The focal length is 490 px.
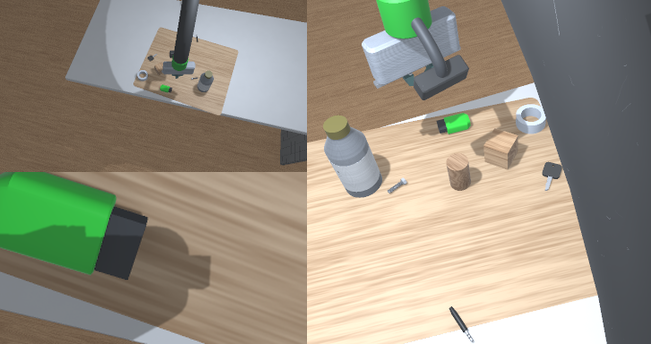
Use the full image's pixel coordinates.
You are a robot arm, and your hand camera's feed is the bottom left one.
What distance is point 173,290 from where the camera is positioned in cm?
18.9

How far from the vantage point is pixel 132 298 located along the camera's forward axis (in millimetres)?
192

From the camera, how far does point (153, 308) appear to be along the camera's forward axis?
0.19 metres

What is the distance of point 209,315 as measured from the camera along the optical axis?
0.632 ft

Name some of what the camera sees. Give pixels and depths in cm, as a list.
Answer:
- plug (62,223): 16.0 cm

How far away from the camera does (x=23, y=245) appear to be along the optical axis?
0.542 feet

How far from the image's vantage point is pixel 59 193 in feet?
0.52

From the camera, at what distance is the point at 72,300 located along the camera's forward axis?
0.639 feet
